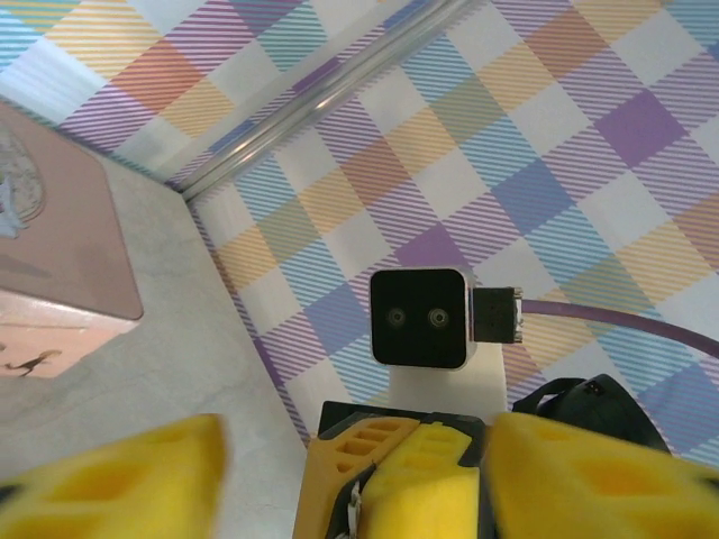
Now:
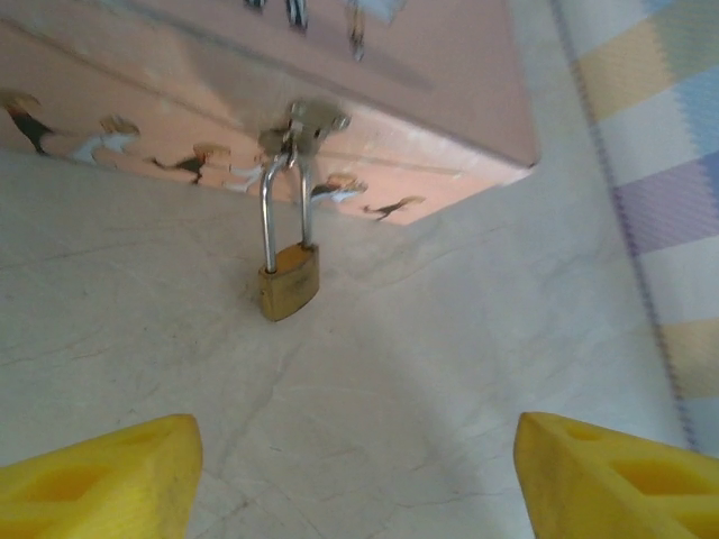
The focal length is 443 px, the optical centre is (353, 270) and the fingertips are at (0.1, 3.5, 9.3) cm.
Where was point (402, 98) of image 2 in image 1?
[23, 282]
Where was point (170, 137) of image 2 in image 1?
out of view
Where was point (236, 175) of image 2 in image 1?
out of view
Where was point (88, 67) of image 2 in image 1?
out of view
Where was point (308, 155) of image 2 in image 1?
out of view
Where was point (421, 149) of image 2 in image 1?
[44, 314]
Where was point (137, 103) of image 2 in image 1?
out of view
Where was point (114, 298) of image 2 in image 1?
out of view
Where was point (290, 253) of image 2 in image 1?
out of view
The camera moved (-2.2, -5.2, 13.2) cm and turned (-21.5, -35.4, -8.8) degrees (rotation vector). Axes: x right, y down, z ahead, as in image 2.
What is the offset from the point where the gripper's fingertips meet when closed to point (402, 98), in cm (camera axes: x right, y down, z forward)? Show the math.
Same point in image 1: (23, 282)
Lens distortion: too large to triangulate
Depth by eye ~ 15.7 cm
Right of the camera = (x - centre x) * depth / focal length = (402 - 353) * 15.7 / 443 = 1.7 cm
Down from the camera = (y - centre y) * depth / focal length = (98 - 270) * 15.7 / 443 = -6.1 cm
Offset = (right, down, depth) - fingertips = (1.7, -6.1, 15.7) - (0.1, 3.5, 9.3) = (1.6, -9.6, 6.4) cm
Between the fingers? no
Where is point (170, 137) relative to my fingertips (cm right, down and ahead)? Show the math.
Same point in image 1: out of view, so can't triangulate
Depth by eye ~ 15.3 cm
Right of the camera = (x - centre x) * depth / focal length = (170 - 353) * 15.3 / 443 = -6.3 cm
Down from the camera = (y - centre y) * depth / focal length = (137 - 270) * 15.3 / 443 = -4.6 cm
Offset = (right, down, depth) - fingertips = (-6.3, -4.6, 15.3) - (0.1, 3.5, 9.3) = (-6.4, -8.1, 6.0) cm
Between the fingers? no
